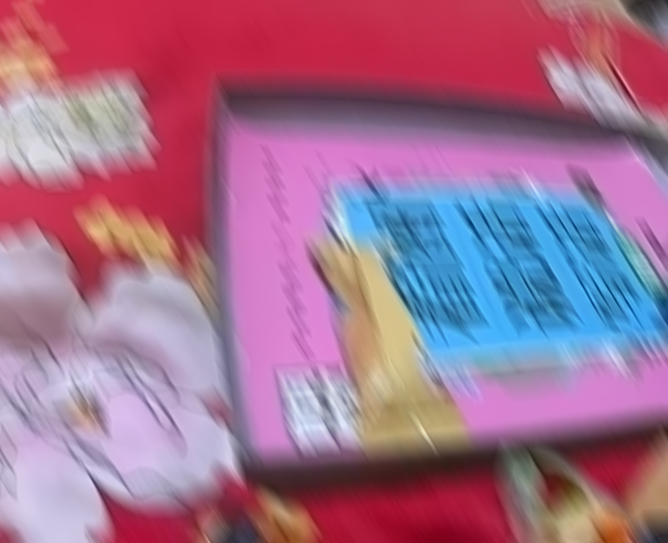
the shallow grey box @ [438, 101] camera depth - 36.2 centimeters.
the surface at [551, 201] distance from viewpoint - 34.7 centimeters.
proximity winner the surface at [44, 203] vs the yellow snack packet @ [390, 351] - The yellow snack packet @ [390, 351].
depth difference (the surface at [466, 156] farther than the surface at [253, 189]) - 5.6 centimeters.
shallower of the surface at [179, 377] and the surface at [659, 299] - The surface at [179, 377].
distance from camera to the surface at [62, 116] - 30.2 centimeters.
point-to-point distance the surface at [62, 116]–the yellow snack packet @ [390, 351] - 22.1 centimeters.
